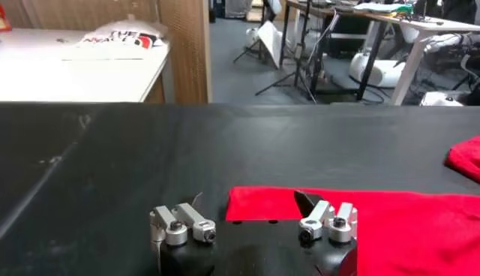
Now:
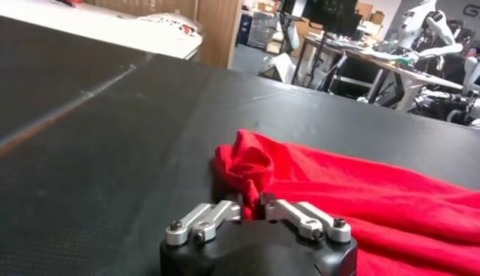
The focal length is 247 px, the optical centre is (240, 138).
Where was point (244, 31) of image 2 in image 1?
[219, 3]
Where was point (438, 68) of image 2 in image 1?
[439, 3]
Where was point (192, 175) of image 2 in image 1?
out of view
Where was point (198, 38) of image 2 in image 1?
[163, 47]
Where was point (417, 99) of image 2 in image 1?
[425, 49]
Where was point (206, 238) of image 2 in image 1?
moved
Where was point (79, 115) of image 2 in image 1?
out of view
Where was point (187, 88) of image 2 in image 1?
[146, 181]
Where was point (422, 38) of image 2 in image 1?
out of view
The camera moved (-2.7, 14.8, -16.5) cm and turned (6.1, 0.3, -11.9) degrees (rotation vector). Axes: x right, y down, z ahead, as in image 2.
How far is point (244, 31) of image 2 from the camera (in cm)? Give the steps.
Match in image 1: (219, 3)
Lens distortion: small
Corrected for the turn = (219, 3) rotated by (-6.1, -0.3, 11.9) degrees = (243, 34)
Disparity in y = 34 - 31 = 3 px, too small to triangulate
Depth ~ 624.5 cm
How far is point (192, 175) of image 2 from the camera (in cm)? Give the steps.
Match in image 1: out of view, so can't triangulate
Depth ~ 24.3 cm
